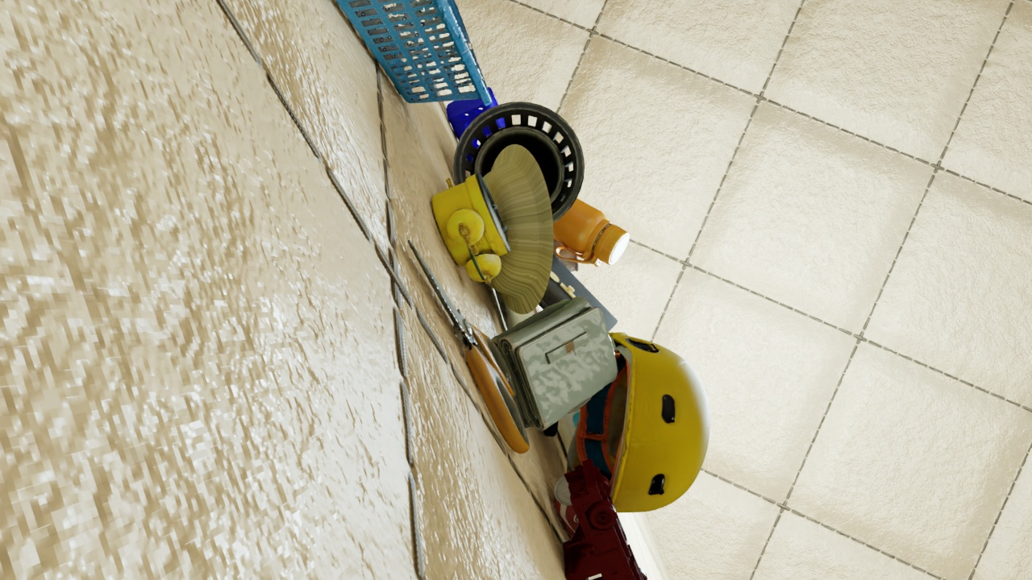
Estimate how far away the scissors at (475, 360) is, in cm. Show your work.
Edges: (415, 247), (512, 449)
Real size across the line of sight: about 17.4 cm
Apparent size = sqrt((512 - 415)^2 + (449 - 247)^2) = 224 px
Focal length: about 740 px
Depth = focal length * real size / apparent size = 740 * 17.4 / 224 = 57.5 cm
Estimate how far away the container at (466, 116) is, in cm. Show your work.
Edges: (458, 100), (477, 149)
Real size across the line of sight: about 8.6 cm
Apparent size = sqrt((477 - 458)^2 + (149 - 100)^2) = 53 px
Depth = focal length * real size / apparent size = 740 * 8.6 / 53 = 120.1 cm
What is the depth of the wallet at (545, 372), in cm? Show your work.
Edges: (511, 383), (612, 340)
Real size across the line of sight: about 10.7 cm
Apparent size = sqrt((612 - 511)^2 + (383 - 340)^2) = 110 px
Depth = focal length * real size / apparent size = 740 * 10.7 / 110 = 72.0 cm
